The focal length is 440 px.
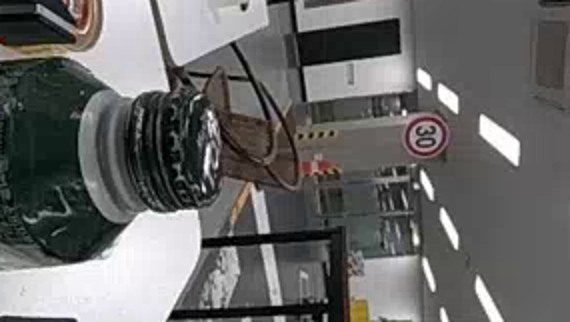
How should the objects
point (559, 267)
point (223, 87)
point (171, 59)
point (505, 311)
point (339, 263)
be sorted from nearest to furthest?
point (171, 59)
point (339, 263)
point (223, 87)
point (559, 267)
point (505, 311)

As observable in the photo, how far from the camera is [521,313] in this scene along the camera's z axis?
4.597 metres

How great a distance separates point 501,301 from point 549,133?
250.2cm

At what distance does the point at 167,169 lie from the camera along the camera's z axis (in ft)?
0.385

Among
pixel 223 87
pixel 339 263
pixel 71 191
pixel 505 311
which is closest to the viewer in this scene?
pixel 71 191

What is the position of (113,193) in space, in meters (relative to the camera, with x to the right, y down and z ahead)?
(-0.049, 0.009, 0.122)

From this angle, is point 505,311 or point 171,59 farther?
point 505,311

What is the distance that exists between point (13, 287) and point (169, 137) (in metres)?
0.166

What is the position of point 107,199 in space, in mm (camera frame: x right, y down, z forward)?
(-51, 11, 122)

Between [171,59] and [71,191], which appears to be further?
[171,59]

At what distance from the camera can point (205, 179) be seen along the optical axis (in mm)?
128

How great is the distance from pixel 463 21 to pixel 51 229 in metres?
6.405

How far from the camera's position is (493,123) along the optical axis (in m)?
5.032

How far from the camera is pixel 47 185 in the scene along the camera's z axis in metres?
0.112

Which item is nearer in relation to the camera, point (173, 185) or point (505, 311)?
point (173, 185)

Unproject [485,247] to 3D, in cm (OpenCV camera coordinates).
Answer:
(260.2, 112.6, 565.4)

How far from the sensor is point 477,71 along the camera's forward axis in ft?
17.691

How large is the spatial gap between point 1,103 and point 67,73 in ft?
0.066

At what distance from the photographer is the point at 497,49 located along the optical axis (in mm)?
4707

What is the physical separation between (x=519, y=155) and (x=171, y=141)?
15.945ft

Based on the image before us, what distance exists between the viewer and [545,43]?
3.590m

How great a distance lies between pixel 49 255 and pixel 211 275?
2839mm

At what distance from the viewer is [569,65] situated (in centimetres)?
326.0
